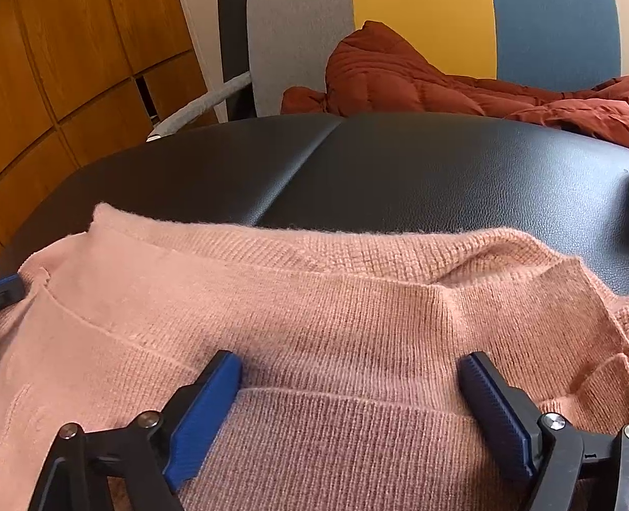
### Need depth of point (x=244, y=471) from the camera.
7.6 cm

### Need depth of point (x=206, y=61) from the camera.
124.2 cm

### Need depth of point (x=241, y=43) from the camera.
92.2 cm

